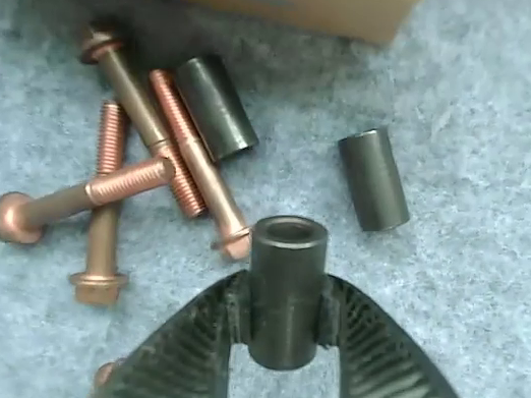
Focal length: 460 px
lens-to-black sleeve distance: 10.7 cm
the black sleeve maximum length: 3.8 cm
the black sleeve width: 1.7 cm
